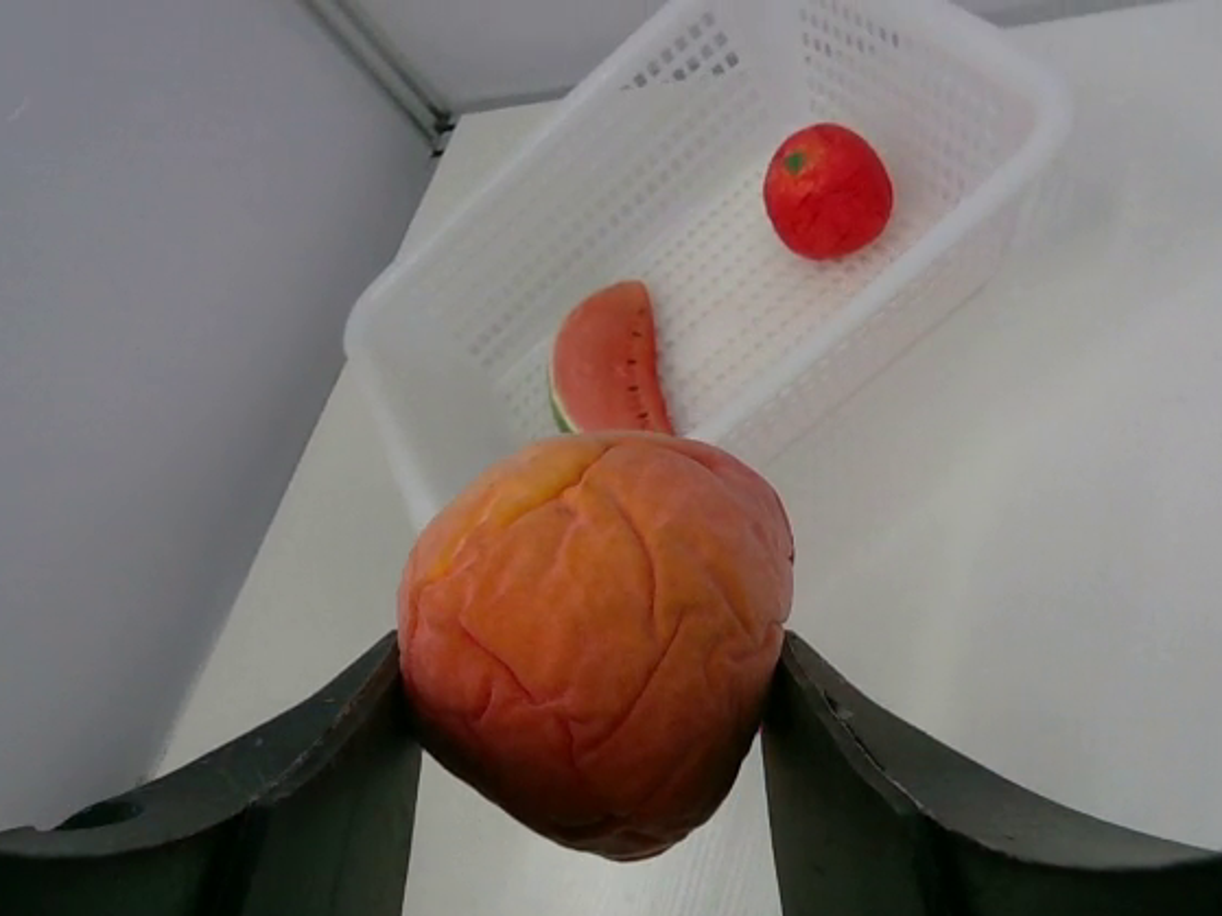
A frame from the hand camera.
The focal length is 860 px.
- Please identify which of the wrinkled orange-peach fruit located at x=597, y=600 and the round red tomato located at x=829, y=195 is nearest the camera. Tell me briefly.
- The wrinkled orange-peach fruit.
- Before the grasp: does the round red tomato located at x=829, y=195 fit within a 0.03 m grip aperture? (Y/N)
- N
- I'd like the distance from the camera to the white basket located at x=635, y=184. Answer in m. Tell me briefly.
- Looks like 0.542 m.
